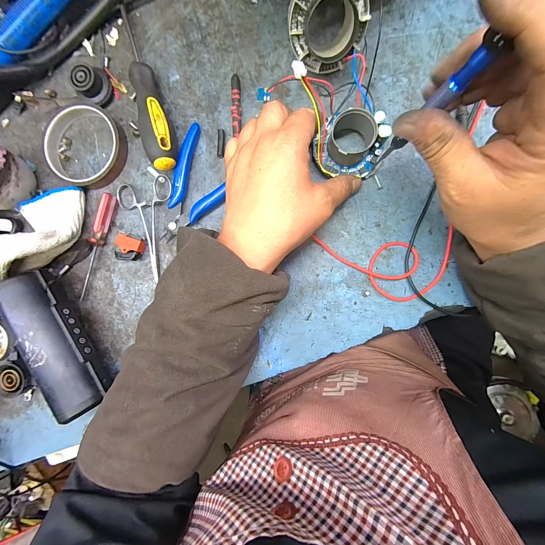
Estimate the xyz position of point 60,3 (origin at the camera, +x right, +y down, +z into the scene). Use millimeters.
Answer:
(-216, -273, 260)

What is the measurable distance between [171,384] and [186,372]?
1.3 centimetres

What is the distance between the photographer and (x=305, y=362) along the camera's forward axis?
26.8 cm

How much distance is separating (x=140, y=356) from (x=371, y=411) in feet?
0.675

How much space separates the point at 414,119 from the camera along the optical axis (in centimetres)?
15.1

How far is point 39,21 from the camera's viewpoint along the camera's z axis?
260mm

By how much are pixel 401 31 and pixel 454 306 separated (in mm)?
280

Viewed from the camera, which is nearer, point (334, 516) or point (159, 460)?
point (334, 516)

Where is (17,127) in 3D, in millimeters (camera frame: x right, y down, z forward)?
(-297, -168, 298)

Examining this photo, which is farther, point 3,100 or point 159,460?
point 3,100

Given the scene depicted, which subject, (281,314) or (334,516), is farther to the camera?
(281,314)

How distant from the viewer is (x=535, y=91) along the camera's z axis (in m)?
0.114

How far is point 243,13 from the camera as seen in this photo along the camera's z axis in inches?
10.73

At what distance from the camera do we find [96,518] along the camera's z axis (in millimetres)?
179

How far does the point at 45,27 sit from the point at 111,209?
0.197 m

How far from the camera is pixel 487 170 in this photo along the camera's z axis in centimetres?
15.0

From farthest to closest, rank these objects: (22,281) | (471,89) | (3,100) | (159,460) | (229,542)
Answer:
(3,100), (22,281), (159,460), (471,89), (229,542)

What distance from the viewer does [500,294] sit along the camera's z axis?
0.208 m

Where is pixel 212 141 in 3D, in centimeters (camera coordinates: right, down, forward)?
(-6.5, -14.2, 27.8)

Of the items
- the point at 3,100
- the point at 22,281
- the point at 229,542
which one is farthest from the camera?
the point at 3,100

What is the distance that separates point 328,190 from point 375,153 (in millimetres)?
79

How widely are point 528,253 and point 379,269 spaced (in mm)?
108

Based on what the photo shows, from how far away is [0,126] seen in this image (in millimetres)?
297
